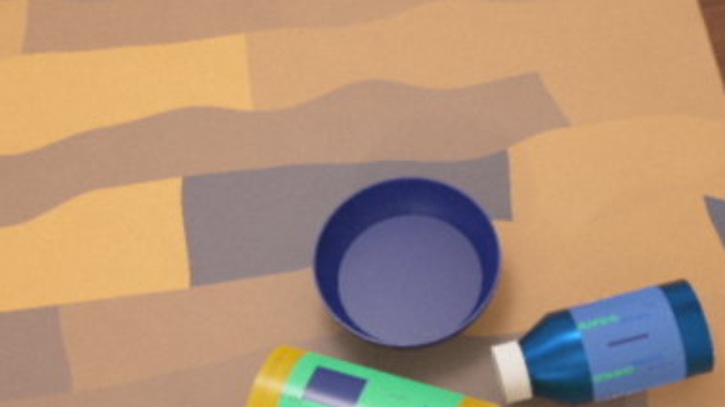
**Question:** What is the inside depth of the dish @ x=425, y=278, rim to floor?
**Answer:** 1.0 in

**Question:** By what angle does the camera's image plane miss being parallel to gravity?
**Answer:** 60°

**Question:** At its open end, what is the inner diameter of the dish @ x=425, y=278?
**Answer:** 4.0 in

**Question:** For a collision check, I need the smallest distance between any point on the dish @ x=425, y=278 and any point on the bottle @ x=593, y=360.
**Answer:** 0.7 in

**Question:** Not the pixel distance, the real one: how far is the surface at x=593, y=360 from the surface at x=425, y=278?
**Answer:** 4.8 in

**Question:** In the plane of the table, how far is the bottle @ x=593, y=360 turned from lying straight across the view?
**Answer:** 13°

